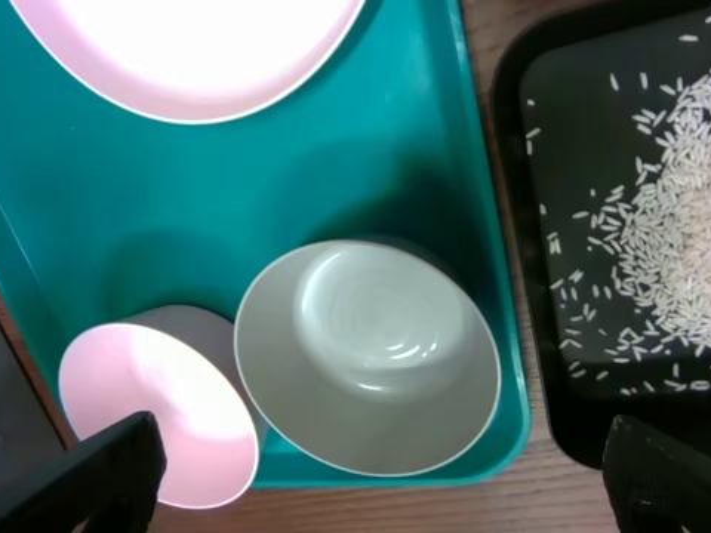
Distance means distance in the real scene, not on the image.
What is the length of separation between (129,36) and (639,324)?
27.3 cm

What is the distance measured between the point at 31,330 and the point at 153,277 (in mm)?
100

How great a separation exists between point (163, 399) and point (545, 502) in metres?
0.24

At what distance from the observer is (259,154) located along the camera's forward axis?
0.24 metres

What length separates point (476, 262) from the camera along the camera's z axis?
22.5cm

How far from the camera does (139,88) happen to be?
0.748ft

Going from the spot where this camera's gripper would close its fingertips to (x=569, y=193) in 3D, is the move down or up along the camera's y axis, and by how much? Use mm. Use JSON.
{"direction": "up", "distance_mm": 66}

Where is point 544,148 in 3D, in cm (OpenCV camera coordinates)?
(8.0, -5.0, 20.0)

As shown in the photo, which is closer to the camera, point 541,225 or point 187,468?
point 541,225

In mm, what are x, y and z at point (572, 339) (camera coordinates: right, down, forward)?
(105, 36, 227)

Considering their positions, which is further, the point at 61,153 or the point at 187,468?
the point at 187,468

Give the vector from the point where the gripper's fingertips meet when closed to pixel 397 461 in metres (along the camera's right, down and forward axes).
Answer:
(0.016, 0.059, 0.136)

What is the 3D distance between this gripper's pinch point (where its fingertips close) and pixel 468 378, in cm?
14.3

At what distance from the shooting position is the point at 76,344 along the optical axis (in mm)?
256

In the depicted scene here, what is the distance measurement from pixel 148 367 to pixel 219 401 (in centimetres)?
5.0

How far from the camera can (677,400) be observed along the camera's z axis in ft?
0.73

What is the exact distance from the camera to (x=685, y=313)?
0.21 m

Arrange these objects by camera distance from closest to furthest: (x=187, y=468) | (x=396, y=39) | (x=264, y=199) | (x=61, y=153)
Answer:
(x=396, y=39), (x=264, y=199), (x=61, y=153), (x=187, y=468)

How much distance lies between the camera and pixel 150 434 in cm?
9.4

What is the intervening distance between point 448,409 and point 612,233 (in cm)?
11.2

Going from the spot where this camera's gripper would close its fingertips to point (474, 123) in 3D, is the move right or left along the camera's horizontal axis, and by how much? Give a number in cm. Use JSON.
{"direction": "right", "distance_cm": 4.3}

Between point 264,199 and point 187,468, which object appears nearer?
point 264,199

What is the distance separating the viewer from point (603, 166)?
0.20 m

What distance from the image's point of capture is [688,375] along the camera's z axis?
8.51 inches

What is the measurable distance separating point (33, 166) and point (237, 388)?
7.01 inches

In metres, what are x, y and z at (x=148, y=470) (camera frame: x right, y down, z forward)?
(-0.039, 0.039, 0.093)

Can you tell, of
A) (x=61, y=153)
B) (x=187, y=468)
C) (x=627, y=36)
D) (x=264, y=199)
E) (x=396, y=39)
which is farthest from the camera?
(x=187, y=468)
